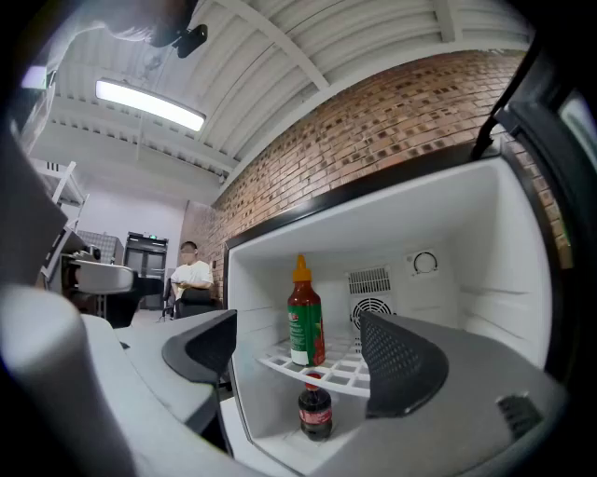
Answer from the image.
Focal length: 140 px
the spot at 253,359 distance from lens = 21.1 cm
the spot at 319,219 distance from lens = 14.2 cm
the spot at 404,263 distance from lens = 24.7 cm
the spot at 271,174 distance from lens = 114.2 cm
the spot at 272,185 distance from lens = 109.5 cm
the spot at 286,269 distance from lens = 33.4 cm
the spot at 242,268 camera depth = 25.1 cm
